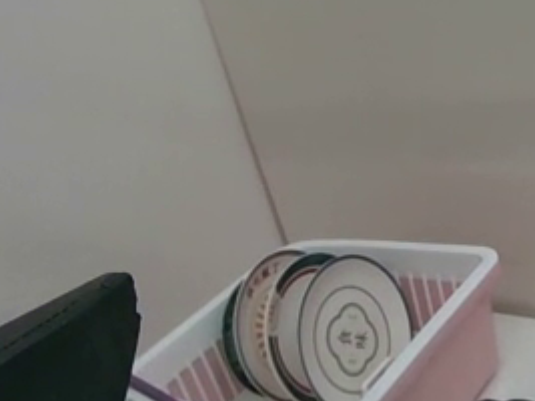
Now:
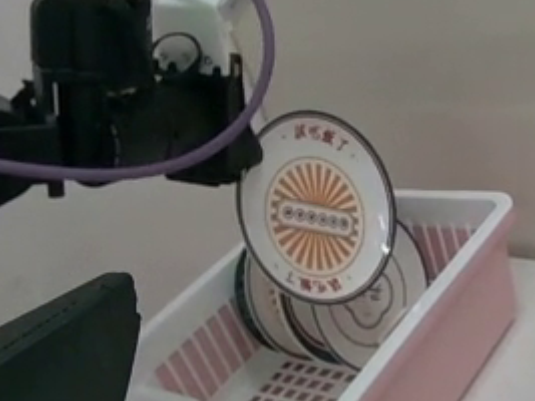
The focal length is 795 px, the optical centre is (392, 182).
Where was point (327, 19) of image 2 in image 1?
[325, 73]
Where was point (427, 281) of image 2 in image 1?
[413, 331]
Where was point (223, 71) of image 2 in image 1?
moved
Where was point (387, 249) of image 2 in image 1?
[374, 297]
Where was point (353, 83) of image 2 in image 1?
[347, 136]
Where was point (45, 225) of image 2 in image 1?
[37, 260]
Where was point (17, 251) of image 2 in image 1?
[8, 285]
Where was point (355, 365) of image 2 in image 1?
out of view
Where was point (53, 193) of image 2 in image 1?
moved
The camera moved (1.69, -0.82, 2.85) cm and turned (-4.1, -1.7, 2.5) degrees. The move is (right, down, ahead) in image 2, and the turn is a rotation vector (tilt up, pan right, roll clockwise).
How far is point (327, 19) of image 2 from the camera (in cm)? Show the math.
Match in image 1: (325, 73)
Lens distortion: small
Corrected for the turn = (325, 73) rotated by (4.1, 1.7, -2.5) degrees = (342, 17)
Parallax in x = 342 − 327 = 15 px
Pixels from centre = 342 − 392 = -50 px
Depth = (focal length × move right − pixels from centre × move ahead) ÷ parallax = (795 × 1.69 − (-50) × 2.85) ÷ 15 = (1343.55 − (-142.5)) ÷ 15 = 1486.05 ÷ 15 = 99.1 cm
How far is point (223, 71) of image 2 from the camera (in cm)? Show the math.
Match in image 1: it moved, so can't triangulate
Depth by eye ≈ 56.4 cm
